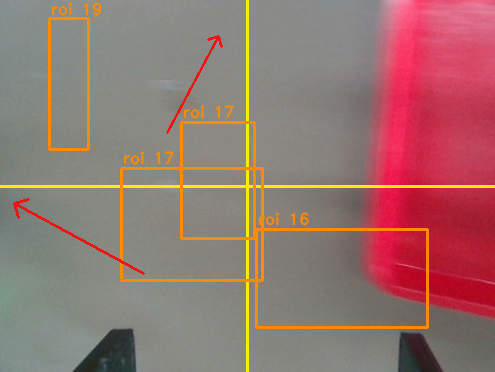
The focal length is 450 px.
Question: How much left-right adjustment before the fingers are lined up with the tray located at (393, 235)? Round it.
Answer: About 0.11 m to the right.

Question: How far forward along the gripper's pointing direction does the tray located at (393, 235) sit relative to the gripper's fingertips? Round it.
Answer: Looks like 0.33 m.

